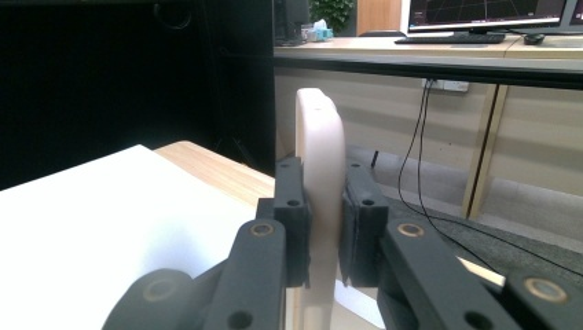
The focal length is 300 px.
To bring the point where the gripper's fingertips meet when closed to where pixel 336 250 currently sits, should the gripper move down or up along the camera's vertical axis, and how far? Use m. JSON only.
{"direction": "down", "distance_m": 0.018}

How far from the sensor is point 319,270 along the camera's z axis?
0.312 ft

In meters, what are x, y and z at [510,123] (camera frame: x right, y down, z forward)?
(0.814, -0.156, 1.092)

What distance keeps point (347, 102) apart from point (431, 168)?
1.688 ft

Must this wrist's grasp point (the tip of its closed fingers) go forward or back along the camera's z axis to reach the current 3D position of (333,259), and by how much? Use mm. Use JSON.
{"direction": "back", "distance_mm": 19}

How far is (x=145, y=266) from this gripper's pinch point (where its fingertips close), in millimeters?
288

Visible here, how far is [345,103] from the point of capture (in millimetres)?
1530

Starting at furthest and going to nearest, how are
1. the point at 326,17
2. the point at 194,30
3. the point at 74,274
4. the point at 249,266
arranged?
1. the point at 326,17
2. the point at 194,30
3. the point at 74,274
4. the point at 249,266

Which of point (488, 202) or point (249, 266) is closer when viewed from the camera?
point (249, 266)

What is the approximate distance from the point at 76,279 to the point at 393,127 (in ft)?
4.345

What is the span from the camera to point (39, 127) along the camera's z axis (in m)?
1.147

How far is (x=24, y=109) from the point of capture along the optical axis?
3.612 feet

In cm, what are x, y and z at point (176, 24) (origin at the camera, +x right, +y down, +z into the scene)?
(-55.9, -69.5, 145.9)

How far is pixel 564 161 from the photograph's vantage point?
1032 mm

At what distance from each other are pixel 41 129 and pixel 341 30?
421.4cm

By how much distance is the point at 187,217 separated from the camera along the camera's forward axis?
0.395 m

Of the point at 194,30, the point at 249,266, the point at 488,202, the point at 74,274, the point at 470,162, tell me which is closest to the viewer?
the point at 249,266

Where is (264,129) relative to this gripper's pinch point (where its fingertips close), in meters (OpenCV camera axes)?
(-0.136, -0.184, 1.372)

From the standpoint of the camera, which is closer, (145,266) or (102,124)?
(145,266)

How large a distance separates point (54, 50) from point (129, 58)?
10.87 inches

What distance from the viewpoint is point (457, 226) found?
1.361 meters

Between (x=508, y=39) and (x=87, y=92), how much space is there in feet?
5.677

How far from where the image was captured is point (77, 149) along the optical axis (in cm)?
126.7

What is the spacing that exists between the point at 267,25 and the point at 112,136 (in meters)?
0.860

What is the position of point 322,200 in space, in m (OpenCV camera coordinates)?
(0.009, 0.010, 0.088)

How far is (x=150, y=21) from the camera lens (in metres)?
1.359

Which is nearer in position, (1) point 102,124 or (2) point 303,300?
(2) point 303,300
